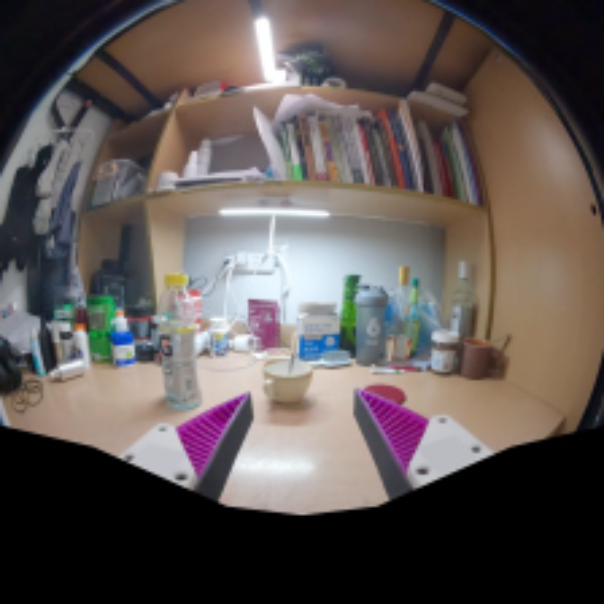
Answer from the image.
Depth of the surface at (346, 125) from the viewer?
54.0 cm
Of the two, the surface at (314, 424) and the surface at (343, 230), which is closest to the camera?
The surface at (314, 424)
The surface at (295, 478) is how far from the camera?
22.3 cm
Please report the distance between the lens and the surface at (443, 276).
81.4 cm
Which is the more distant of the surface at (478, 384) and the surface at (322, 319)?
The surface at (322, 319)
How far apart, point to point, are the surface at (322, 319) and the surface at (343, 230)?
39.5 cm
